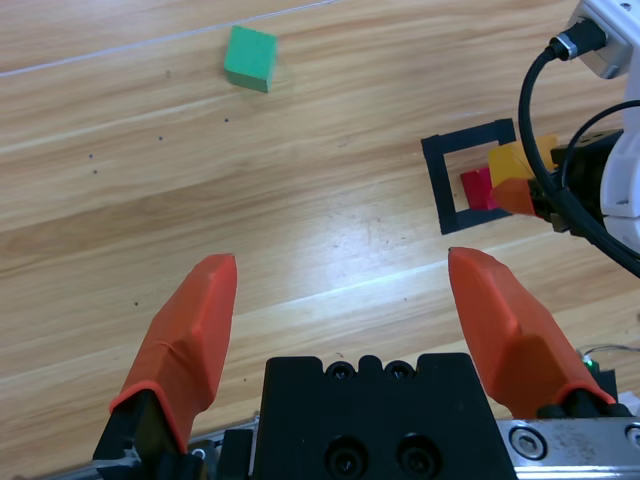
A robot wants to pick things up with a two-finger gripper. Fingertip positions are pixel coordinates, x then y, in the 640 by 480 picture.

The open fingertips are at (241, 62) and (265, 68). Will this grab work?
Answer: No

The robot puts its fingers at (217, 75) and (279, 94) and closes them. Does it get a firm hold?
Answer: Yes

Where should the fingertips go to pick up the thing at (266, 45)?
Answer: [[221, 56], [285, 74]]

